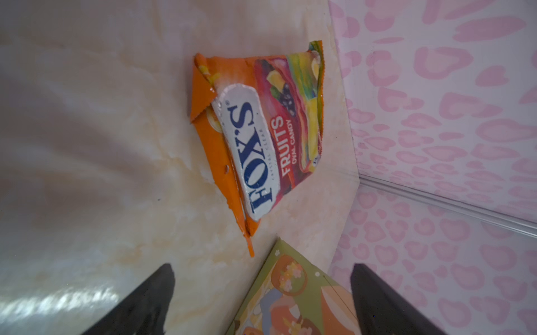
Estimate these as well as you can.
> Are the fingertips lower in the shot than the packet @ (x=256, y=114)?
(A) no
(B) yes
B
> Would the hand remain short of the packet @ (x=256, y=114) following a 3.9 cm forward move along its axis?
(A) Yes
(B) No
A
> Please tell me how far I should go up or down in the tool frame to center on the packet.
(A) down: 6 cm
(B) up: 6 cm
B
